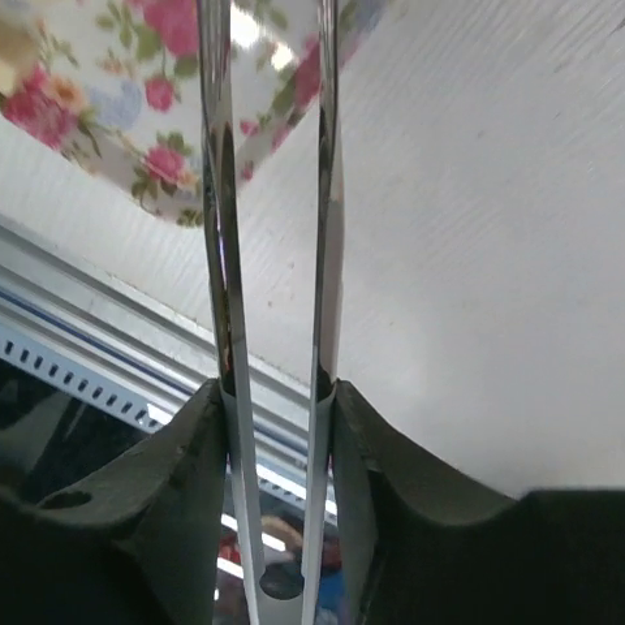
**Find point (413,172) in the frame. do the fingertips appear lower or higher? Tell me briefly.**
The fingertips are lower in the frame.

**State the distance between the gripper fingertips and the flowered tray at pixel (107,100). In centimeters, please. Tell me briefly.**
My estimate: 15.3 cm.

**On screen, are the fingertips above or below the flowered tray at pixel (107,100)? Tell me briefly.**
In the picture, the fingertips are below the flowered tray at pixel (107,100).

